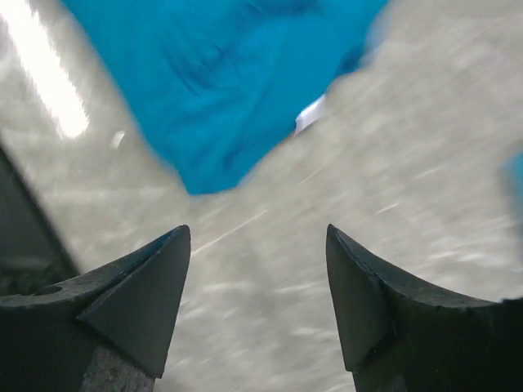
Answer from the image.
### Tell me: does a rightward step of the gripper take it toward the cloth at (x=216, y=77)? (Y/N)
N

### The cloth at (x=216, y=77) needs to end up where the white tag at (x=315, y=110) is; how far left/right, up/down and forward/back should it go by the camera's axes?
86 millimeters to the right, then 20 millimeters down, then 29 millimeters forward

